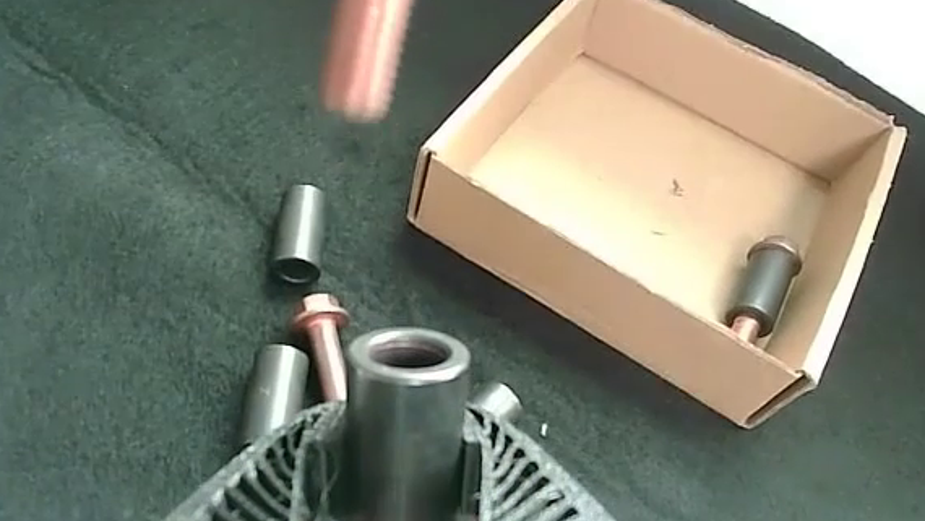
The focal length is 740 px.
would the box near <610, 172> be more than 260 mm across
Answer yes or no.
No.
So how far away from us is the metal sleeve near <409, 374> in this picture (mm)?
About 109 mm.
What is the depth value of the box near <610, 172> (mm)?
About 318 mm.
